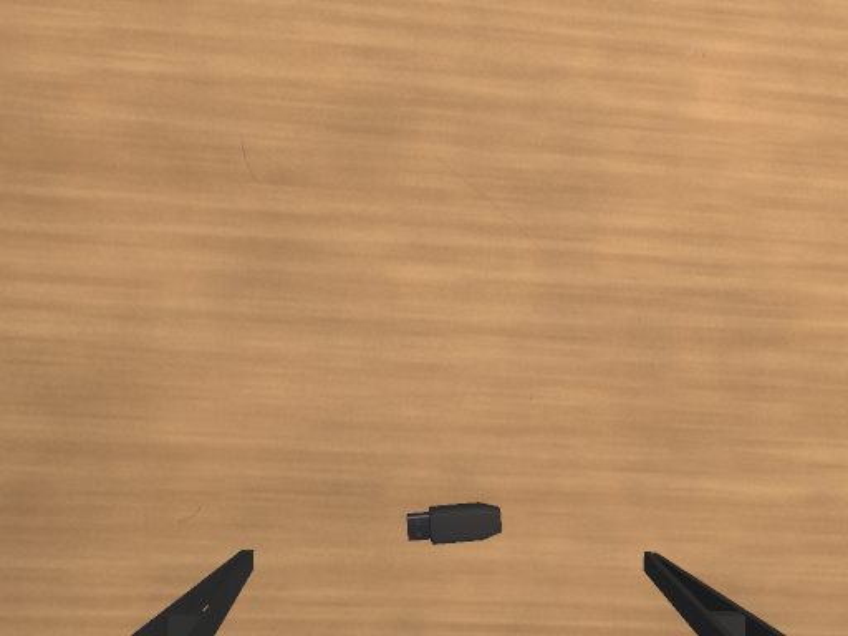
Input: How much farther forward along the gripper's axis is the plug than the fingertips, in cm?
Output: 2.8 cm
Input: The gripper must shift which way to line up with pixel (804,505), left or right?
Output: Right
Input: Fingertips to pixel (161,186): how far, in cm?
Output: 13.5 cm
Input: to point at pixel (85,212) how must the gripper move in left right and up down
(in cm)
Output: 10.8 cm to the left, 9.0 cm up
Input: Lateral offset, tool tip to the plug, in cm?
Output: 0.3 cm to the right
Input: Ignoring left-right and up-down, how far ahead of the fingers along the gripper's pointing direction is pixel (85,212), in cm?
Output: 3.3 cm
